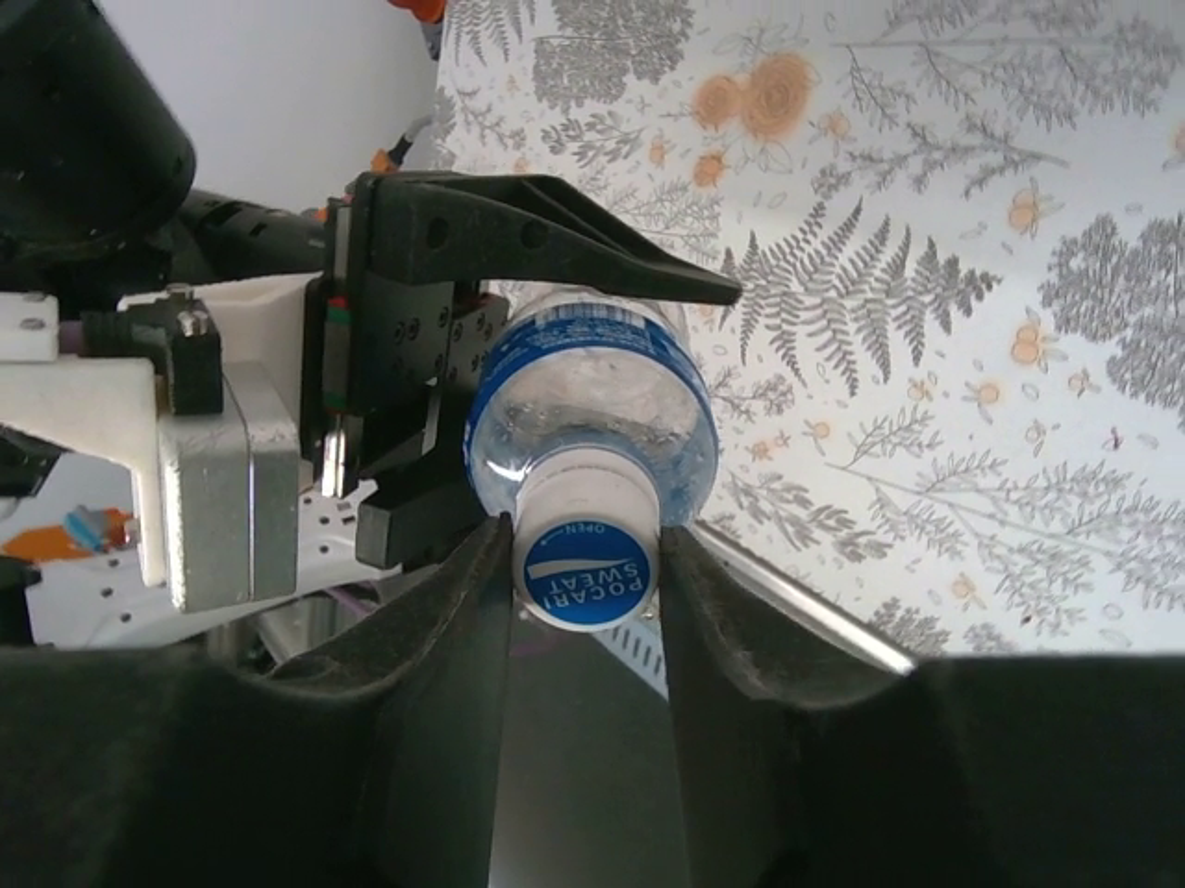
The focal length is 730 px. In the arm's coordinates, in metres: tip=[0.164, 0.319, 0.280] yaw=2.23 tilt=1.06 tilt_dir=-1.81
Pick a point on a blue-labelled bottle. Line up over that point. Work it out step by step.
Blue-labelled bottle: at (589, 433)
Going straight down, the gripper lands at: (587, 534)
Gap right in the picture ≈ -0.016 m
Gap up in the picture ≈ 0.019 m
Picture right, in the arm's axes = (cos(yaw), sin(yaw)) = (cos(2.23), sin(2.23)) = (-0.612, 0.790)
Picture up, in the arm's axes = (-sin(yaw), cos(yaw)) = (-0.790, -0.612)
Move = gap right × picture right + gap up × picture up = -0.016 × (-0.612, 0.790) + 0.019 × (-0.790, -0.612) = (-0.005, -0.024) m
Goal = tip + move = (0.164, 0.319) + (-0.005, -0.024) = (0.159, 0.295) m
Distance to move = √((-0.005)² + (-0.024)²) = 0.025 m
Lined up to begin with (within 0.02 m)? 0.025 ≥ 0.02, so no
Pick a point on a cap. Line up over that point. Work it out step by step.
Cap: at (586, 522)
Going straight down, the gripper lands at: (587, 534)
Gap right in the picture ≈ 0.010 m
Gap up in the picture ≈ 0.006 m
Picture right, in the arm's axes = (cos(yaw), sin(yaw)) = (cos(2.23), sin(2.23)) = (-0.612, 0.790)
Picture up, in the arm's axes = (-sin(yaw), cos(yaw)) = (-0.790, -0.612)
Move = gap right × picture right + gap up × picture up = 0.010 × (-0.612, 0.790) + 0.006 × (-0.790, -0.612) = (-0.011, 0.004) m
Goal = tip + move = (0.164, 0.319) + (-0.011, 0.004) = (0.153, 0.323) m
Distance to move = √((-0.011)² + 0.004²) = 0.012 m
Lined up to begin with (within 0.02 m)? 0.012 < 0.02, so yes
